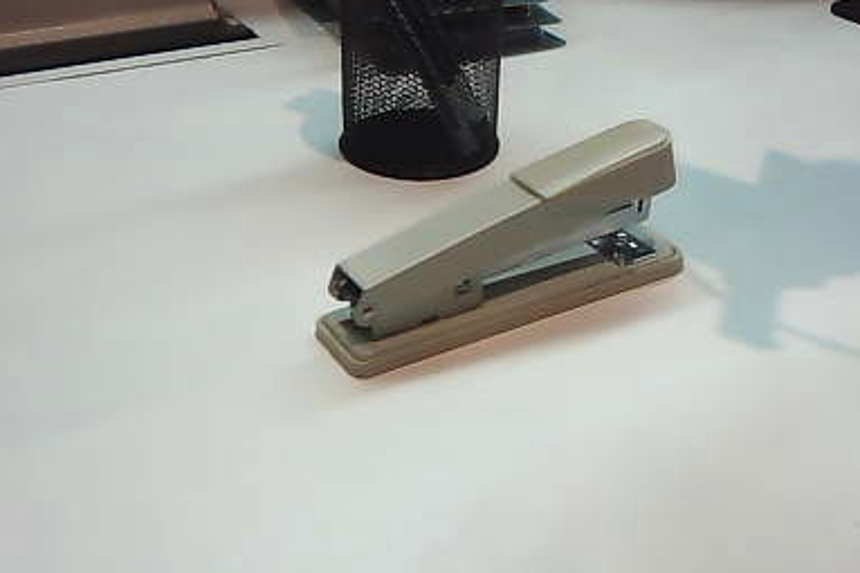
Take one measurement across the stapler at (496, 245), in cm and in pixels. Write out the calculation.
True size ≈ 5.4 cm
Opposite edges: (478, 191), (522, 323)
Size in pixels = √((522 - 478)² + (323 - 191)²) = 139 px
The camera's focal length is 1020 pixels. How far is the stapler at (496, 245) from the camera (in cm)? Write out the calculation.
Depth = focal length · true size / size in pixels = 1020 · 5.4 / 139 = 39.6 cm
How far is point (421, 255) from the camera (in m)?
0.37
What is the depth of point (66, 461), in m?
0.33
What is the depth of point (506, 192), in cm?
38.8
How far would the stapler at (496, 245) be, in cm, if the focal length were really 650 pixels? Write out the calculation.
Depth = focal length · true size / size in pixels = 650 · 5.4 / 139 = 25.3 cm
